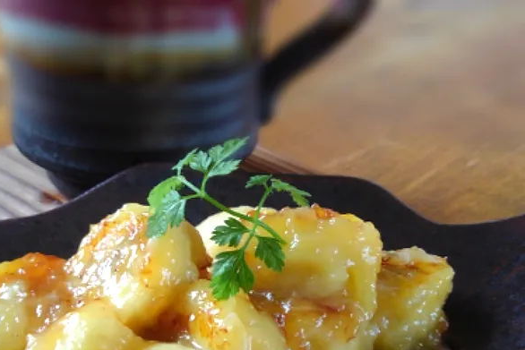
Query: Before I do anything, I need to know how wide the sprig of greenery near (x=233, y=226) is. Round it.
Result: 1 in
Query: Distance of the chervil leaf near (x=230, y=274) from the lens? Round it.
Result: 8 in
